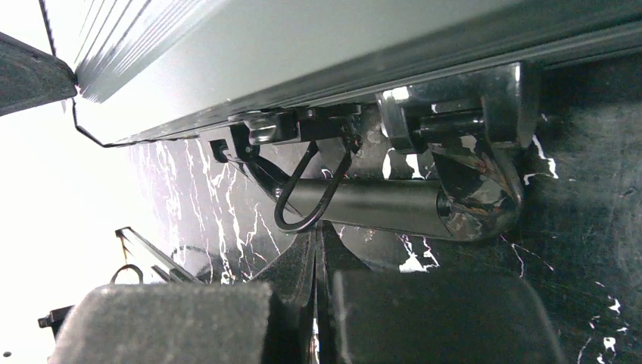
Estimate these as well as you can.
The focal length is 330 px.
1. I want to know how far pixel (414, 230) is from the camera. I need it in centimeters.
Approximately 12.9 centimeters.
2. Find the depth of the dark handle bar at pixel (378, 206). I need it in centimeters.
Approximately 13.7 centimeters.
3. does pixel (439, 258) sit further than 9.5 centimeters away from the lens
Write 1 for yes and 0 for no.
1
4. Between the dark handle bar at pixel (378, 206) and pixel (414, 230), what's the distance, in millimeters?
Approximately 17 millimeters.
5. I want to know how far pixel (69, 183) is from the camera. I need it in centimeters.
Approximately 60.7 centimeters.
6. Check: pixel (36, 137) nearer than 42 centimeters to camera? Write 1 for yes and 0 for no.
0
